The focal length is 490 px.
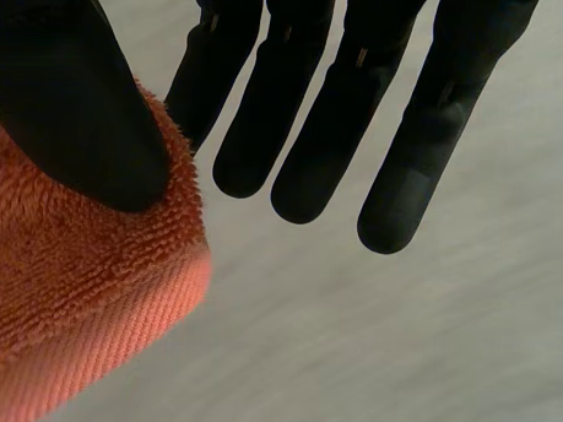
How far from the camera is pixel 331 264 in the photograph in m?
0.515

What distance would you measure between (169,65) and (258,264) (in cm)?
23.3

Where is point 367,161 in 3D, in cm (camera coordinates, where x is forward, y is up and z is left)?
(52.5, 5.2, -8.9)

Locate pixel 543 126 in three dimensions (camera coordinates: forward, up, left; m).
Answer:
(0.528, 0.086, -0.269)

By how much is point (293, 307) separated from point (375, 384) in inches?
4.74

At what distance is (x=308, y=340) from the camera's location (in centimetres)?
51.3

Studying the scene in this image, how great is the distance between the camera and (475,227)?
523mm

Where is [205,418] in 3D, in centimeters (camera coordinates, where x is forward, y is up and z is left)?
(50.8, -22.6, 8.2)

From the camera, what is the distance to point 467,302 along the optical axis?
20.51 inches

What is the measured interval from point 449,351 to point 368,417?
11.1 centimetres

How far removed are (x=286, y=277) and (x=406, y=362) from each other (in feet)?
0.511

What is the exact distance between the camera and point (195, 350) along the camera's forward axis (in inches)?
20.02

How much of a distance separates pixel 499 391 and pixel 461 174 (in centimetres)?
23.3

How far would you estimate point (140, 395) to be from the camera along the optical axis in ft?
1.657

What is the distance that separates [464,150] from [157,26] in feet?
1.147

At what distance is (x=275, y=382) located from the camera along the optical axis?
0.512 meters

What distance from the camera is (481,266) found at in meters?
0.522

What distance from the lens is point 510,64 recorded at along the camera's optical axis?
535 millimetres
